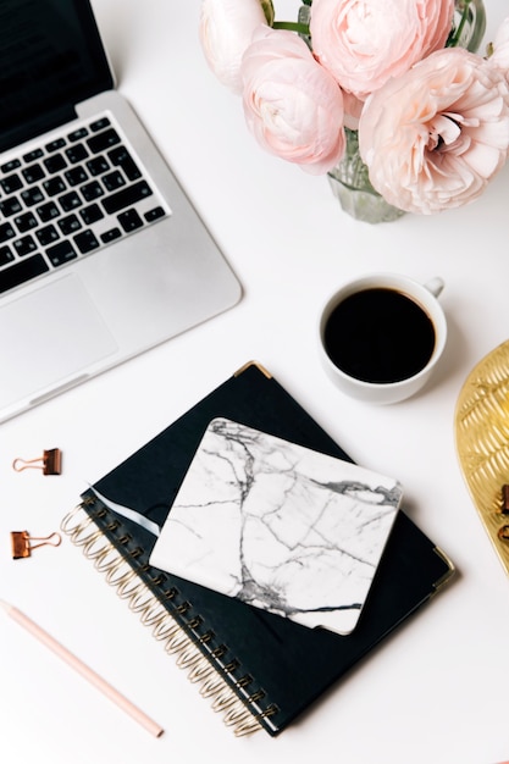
the rose gold binder clip @ 27,544 physical width - 2cm
bigger (the gold spiral binding @ 165,621 or the rose gold binder clip @ 27,544) - the gold spiral binding
length (the laptop keyboard key @ 127,197) - 4cm
width of the white coffee cup @ 382,336 in scene - 9cm
width of the black notebook @ 227,626 in scene - 19cm
the white coffee cup @ 382,336 observed depth - 85cm
